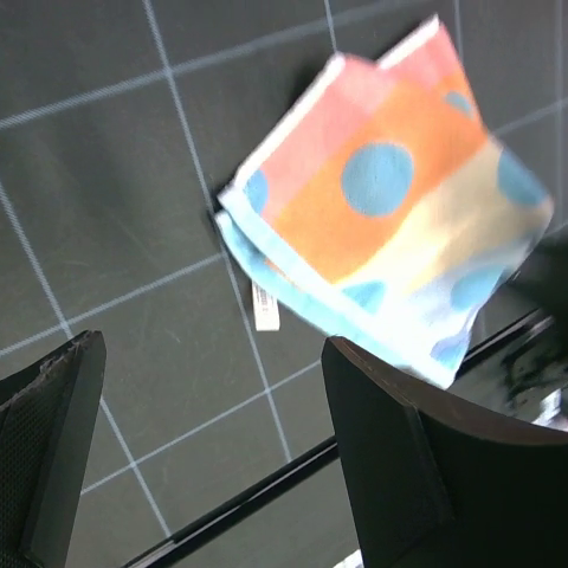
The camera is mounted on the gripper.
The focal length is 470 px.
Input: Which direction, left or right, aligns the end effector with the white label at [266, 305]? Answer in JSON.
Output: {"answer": "right"}
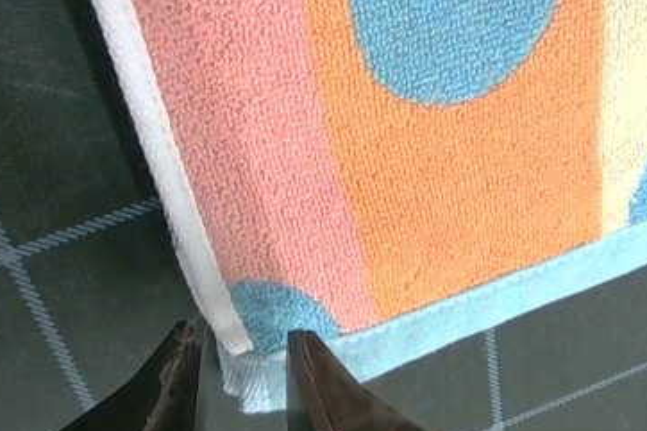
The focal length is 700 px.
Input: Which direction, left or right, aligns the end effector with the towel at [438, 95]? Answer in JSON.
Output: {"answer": "right"}
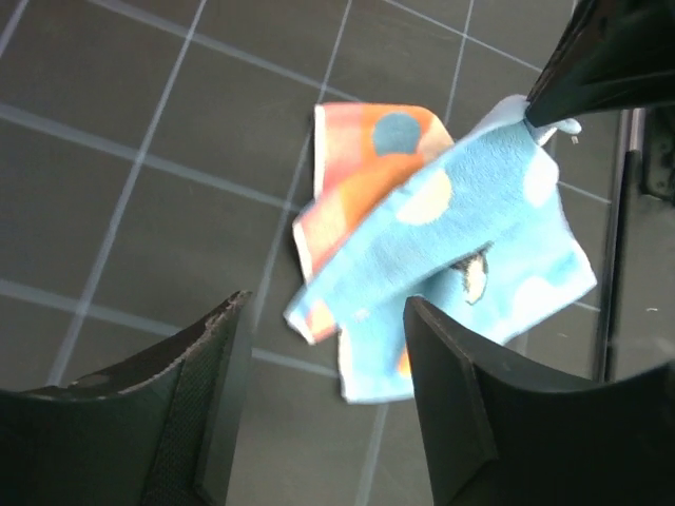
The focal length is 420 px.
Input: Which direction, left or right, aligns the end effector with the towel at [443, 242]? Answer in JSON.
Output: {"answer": "right"}
